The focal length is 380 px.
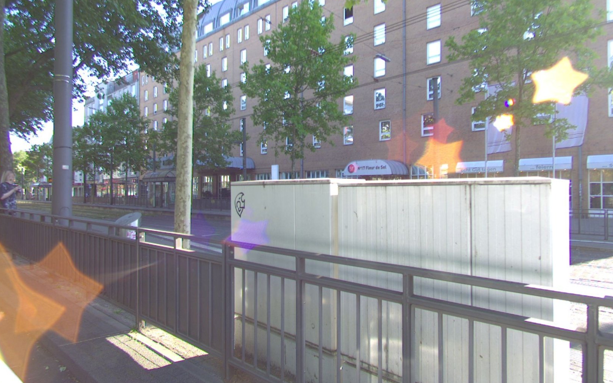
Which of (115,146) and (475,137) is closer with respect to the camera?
(475,137)

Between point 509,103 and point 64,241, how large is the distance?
13.0 m

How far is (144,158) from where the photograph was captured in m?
39.2

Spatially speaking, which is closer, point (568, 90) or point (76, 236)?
point (76, 236)

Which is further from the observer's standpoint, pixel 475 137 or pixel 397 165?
pixel 397 165

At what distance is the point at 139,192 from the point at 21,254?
62889mm

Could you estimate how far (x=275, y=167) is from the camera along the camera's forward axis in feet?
135

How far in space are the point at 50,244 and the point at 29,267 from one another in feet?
4.33

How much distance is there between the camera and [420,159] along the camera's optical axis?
99.2 ft

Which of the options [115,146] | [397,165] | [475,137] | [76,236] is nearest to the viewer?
[76,236]

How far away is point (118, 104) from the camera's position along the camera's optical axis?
3889 cm

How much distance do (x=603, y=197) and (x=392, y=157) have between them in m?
14.1

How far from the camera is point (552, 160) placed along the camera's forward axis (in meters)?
24.1

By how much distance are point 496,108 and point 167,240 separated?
12.3 meters

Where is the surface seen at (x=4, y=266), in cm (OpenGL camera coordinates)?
(-550, -134, -674)

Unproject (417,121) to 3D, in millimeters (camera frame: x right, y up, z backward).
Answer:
(8911, 5451, -30325)

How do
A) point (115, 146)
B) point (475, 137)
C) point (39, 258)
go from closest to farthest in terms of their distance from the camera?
point (39, 258), point (475, 137), point (115, 146)

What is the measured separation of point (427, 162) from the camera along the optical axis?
2980cm

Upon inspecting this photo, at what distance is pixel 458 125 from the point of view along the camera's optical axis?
1110 inches

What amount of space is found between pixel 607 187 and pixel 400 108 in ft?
49.7

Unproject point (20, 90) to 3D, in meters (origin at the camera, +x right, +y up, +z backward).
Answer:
(-14.80, 5.07, -19.02)

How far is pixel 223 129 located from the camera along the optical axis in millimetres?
31727

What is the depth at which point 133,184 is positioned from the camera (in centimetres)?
6561
